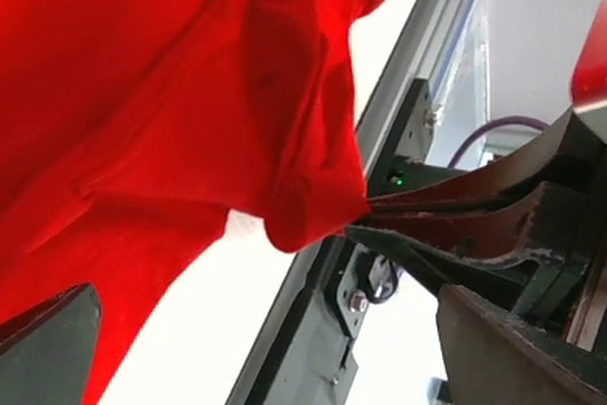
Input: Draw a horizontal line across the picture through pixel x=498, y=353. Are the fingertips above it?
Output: Yes.
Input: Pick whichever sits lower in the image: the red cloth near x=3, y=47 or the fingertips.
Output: The fingertips are lower in the image.
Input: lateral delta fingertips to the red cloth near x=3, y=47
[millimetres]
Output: 66 millimetres to the left to line up with the red cloth near x=3, y=47.
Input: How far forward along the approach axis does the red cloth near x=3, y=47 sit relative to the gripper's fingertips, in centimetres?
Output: The red cloth near x=3, y=47 is 5.0 centimetres ahead.
